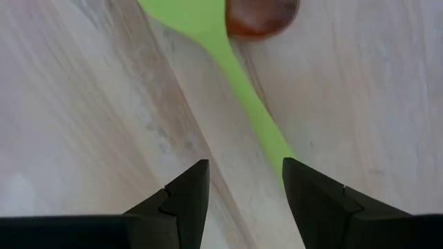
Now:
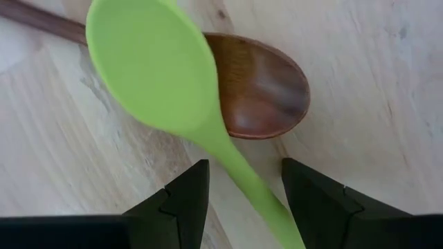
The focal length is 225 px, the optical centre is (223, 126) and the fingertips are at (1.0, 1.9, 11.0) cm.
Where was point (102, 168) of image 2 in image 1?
[95, 88]
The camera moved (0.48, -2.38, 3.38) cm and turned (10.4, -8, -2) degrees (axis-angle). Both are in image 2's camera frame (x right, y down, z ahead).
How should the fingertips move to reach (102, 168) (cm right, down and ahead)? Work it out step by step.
Match in image 1: (95, 88)
Lens distortion: small
With the camera's turn undone = (95, 88) rotated by (-10.4, 8, 2) degrees = (136, 127)
Shift in y = 127 - 168 = -41 px
Pixels from centre = 127 - 126 = 1 px
Depth = (focal length × move down - pixels from centre × move ahead) / shift = (225 × (-2.38) - 1 × 3.38) / (-41) = (-535.5 - 3.38) / (-41) = -538.88 / (-41) = 13.1 cm
Right of the camera = (x - centre x) × depth / focal length = (102 - 223) × 13.1 / 225 = -7.0 cm
Down from the camera = (y - centre y) × depth / focal length = (168 - 126) × 13.1 / 225 = 2.4 cm
Offset = (right, down, depth) - fingertips = (-7.0, 2.4, 13.1) - (1.0, 1.9, 11.0) = (-8.0, 0.5, 2.1) cm
Between the fingers? no
